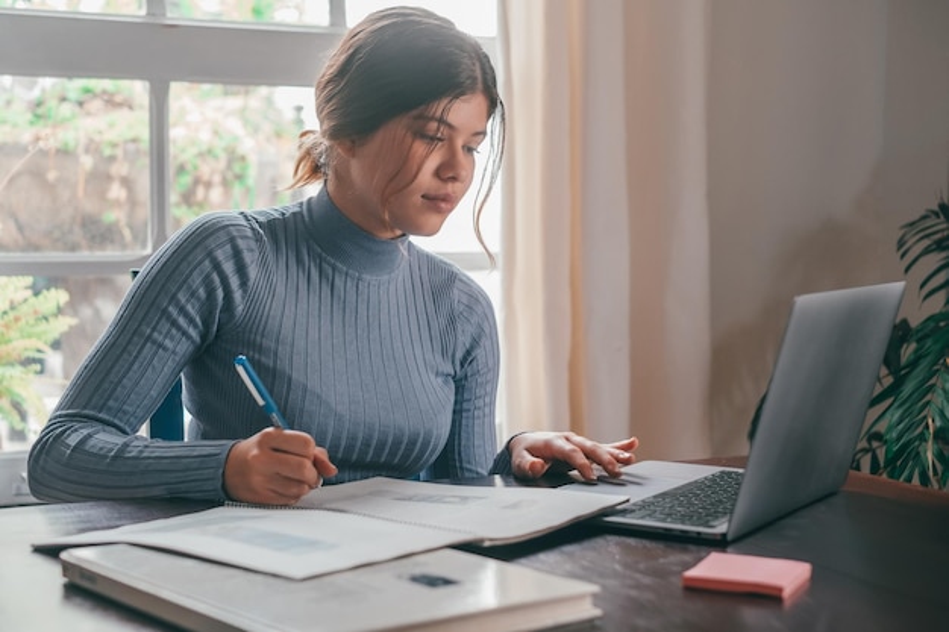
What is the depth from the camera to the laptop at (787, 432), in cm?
111.6
